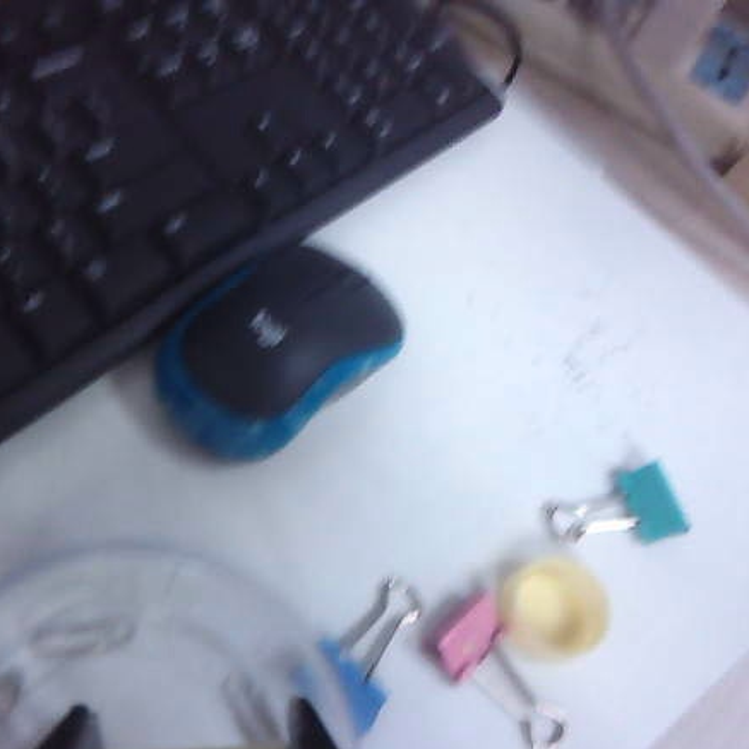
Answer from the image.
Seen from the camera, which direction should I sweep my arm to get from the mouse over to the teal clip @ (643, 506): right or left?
right
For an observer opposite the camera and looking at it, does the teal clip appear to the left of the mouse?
yes
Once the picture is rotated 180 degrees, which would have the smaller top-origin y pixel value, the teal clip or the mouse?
the teal clip
